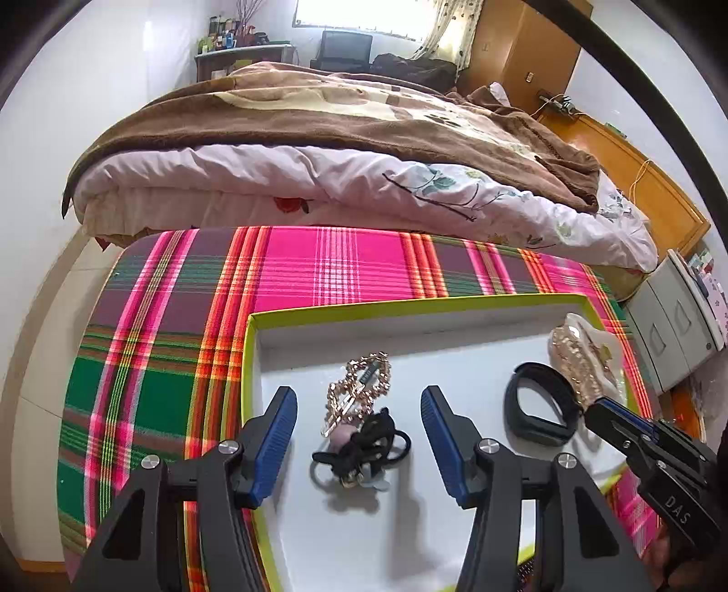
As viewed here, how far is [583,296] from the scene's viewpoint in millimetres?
198

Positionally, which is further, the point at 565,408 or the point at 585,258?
the point at 585,258

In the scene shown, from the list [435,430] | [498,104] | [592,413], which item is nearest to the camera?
[435,430]

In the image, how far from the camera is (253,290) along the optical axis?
183 millimetres

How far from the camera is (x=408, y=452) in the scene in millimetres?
135

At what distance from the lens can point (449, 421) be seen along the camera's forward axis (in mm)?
92

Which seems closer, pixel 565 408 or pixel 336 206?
pixel 565 408

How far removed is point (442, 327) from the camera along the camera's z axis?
0.584 feet

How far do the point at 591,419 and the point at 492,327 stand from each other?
102 mm

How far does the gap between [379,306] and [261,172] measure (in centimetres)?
39.2

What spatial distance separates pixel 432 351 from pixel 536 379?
0.085 metres

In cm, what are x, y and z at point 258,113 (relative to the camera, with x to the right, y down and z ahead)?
(-24.7, -49.2, 50.6)

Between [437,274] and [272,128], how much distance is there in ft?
1.580

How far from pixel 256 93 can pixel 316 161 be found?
403mm

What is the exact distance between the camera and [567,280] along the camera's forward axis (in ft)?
0.870

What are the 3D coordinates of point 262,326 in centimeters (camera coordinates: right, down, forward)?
(-5.2, 0.4, 14.1)

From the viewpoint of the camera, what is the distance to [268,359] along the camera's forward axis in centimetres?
15.3

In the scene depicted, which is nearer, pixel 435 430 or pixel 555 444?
pixel 435 430

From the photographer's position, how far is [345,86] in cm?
79.4

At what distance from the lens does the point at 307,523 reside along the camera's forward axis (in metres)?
0.108

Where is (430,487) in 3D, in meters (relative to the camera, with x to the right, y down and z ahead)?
(0.037, 0.091, 0.127)

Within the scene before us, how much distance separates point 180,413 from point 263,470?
0.291 feet

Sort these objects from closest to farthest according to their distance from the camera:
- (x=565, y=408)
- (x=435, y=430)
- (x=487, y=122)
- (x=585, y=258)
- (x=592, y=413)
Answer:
(x=435, y=430) → (x=592, y=413) → (x=565, y=408) → (x=585, y=258) → (x=487, y=122)
